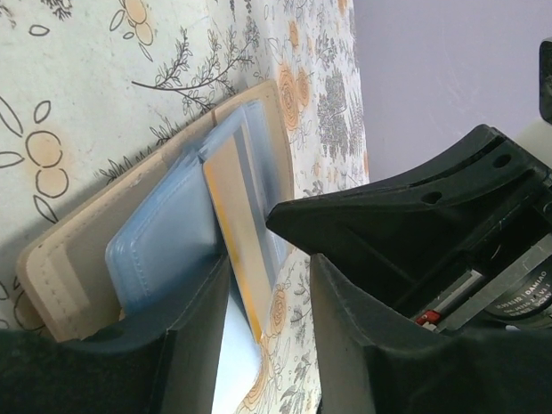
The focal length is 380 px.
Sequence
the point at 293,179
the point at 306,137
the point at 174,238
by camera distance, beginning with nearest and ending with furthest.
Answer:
the point at 174,238 → the point at 293,179 → the point at 306,137

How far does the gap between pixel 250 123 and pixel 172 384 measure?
134mm

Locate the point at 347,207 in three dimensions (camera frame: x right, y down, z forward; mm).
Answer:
(35, 0, 188)

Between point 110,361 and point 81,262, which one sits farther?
point 81,262

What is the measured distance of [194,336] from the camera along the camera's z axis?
85mm

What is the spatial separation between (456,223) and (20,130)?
0.173m

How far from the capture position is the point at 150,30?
0.131 metres

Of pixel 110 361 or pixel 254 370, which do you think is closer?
pixel 110 361

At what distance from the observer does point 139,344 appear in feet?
0.205

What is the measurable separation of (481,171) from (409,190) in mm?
32

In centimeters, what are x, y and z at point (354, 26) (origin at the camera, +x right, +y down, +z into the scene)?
(11.8, -27.1, 57.5)

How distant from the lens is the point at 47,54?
0.094 m

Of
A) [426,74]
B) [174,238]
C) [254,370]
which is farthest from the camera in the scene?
[426,74]

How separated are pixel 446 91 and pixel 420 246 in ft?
1.681

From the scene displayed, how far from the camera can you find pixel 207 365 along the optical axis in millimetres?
103

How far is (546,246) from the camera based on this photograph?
16.2 cm

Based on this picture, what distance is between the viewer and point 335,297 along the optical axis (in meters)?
0.097

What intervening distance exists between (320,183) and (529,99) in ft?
1.480

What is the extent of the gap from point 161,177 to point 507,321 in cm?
19.5

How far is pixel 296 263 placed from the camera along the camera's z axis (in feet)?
0.874

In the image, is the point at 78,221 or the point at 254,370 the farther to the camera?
the point at 254,370

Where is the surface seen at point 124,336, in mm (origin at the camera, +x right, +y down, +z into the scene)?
(-28, 24, 71)

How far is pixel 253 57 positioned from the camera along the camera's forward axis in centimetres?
21.2
